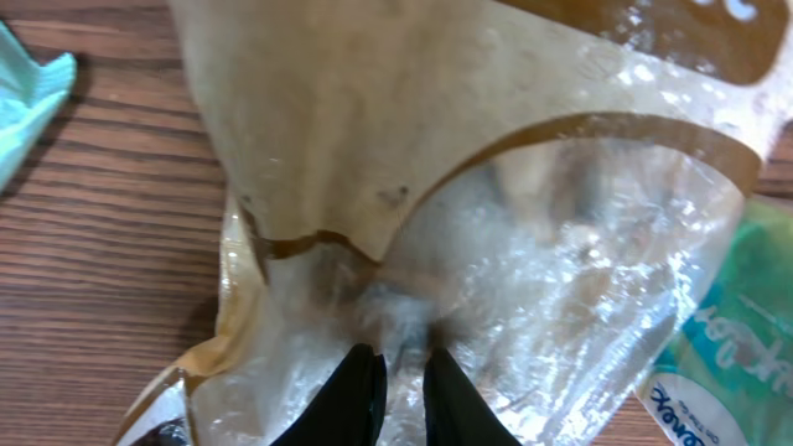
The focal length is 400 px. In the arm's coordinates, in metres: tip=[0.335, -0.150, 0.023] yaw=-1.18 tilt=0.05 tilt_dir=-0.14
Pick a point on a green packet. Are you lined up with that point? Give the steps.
Green packet: pixel (716, 388)
Going straight down, the gripper lands at: (393, 365)
Error right in the picture ≈ 0.086 m
Error up in the picture ≈ -0.013 m
Picture right, in the arm's axes = (cos(yaw), sin(yaw)) = (cos(-1.18), sin(-1.18)) = (0.381, -0.925)
Picture up, in the arm's axes = (-sin(yaw), cos(yaw)) = (0.925, 0.381)
Move = error right × picture right + error up × picture up = 0.086 × (0.381, -0.925) + (-0.013) × (0.925, 0.381) = (0.021, -0.085) m
New position = tip + move = (0.335, -0.150) + (0.021, -0.085) = (0.356, -0.235) m
Distance to move = √(0.021² + (-0.085)²) = 0.088 m
Lined up (within 0.02 m)? 0.088 ≥ 0.02, so no
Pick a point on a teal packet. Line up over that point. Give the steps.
Teal packet: pixel (34, 84)
Going straight down, the gripper lands at: (393, 365)
Error right in the picture ≈ -0.081 m
Error up in the picture ≈ 0.060 m
Picture right, in the arm's axes = (cos(yaw), sin(yaw)) = (cos(-1.18), sin(-1.18)) = (0.381, -0.925)
Picture up, in the arm's axes = (-sin(yaw), cos(yaw)) = (0.925, 0.381)
Move = error right × picture right + error up × picture up = -0.081 × (0.381, -0.925) + 0.060 × (0.925, 0.381) = (0.025, 0.098) m
New position = tip + move = (0.335, -0.150) + (0.025, 0.098) = (0.360, -0.052) m
Distance to move = √(0.025² + 0.098²) = 0.101 m
Lined up already (within 0.02 m)? 0.101 ≥ 0.02, so no
